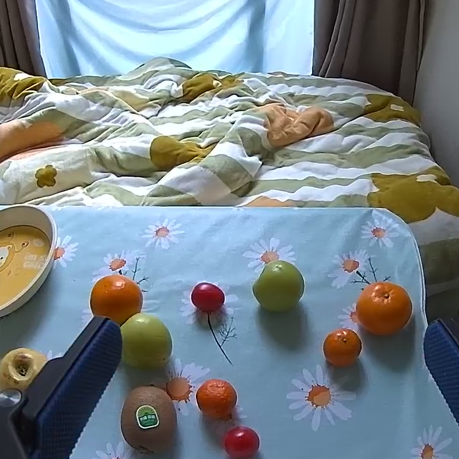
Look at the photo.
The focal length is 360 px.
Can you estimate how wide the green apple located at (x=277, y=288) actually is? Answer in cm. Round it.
Just about 5 centimetres.
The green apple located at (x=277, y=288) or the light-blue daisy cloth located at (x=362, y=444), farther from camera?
The green apple is more distant.
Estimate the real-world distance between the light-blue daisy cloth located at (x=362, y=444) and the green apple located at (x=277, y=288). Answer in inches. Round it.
About 7 inches.
